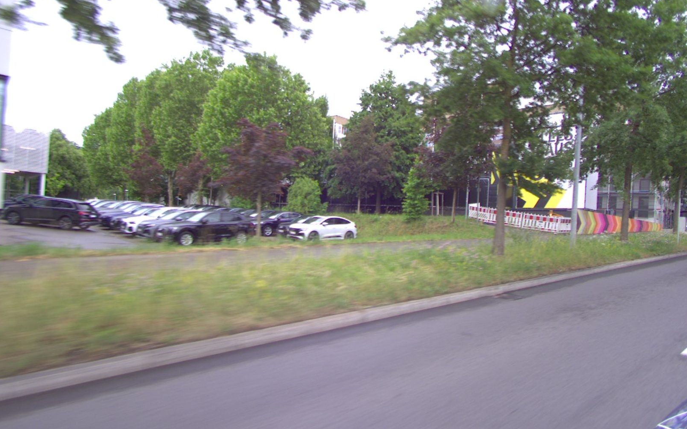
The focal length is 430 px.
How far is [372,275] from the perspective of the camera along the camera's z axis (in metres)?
8.11

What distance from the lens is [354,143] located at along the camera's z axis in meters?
30.7

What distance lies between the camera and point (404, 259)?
9599 mm

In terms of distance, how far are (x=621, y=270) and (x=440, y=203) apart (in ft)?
77.0

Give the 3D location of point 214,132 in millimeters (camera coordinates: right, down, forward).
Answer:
(-12095, -7416, 39502)

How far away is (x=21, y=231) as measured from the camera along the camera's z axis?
2040 centimetres

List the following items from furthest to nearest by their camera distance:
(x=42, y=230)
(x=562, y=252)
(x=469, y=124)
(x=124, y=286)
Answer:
1. (x=42, y=230)
2. (x=469, y=124)
3. (x=562, y=252)
4. (x=124, y=286)

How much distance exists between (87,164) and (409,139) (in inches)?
2501

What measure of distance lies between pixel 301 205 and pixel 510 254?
22.2 m

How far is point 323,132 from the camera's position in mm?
39906

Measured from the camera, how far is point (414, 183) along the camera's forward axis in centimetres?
2684

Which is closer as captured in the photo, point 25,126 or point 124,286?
point 124,286

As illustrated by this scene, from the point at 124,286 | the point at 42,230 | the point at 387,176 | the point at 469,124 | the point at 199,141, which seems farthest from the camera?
the point at 199,141

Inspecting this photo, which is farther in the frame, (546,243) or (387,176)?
(387,176)

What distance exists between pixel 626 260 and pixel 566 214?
15.7m

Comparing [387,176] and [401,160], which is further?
[401,160]

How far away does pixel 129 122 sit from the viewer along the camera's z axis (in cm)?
6173

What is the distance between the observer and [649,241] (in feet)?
62.8

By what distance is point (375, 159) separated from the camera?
29508 mm

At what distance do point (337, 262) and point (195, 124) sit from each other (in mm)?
43965

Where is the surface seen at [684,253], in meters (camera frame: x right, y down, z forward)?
(14.78, 1.63, 18.99)

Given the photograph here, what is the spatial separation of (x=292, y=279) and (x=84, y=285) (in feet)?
10.4

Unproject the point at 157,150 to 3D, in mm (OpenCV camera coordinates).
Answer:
(-25664, -8473, 57931)
